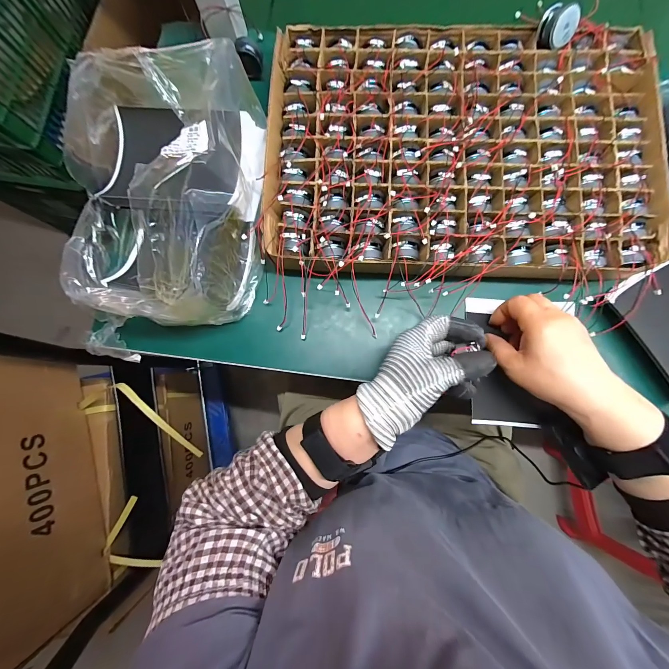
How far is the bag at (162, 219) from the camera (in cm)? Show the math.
Edges: (142, 48), (136, 361)
Real span ~ 31.2 cm
Apparent span = sqrt((142 - 136)**2 + (361 - 48)**2) = 313 px
Focal length ~ 290 px
Distance from the camera = focal length * real span / apparent span = 290 * 31.2 / 313 = 28.9 cm
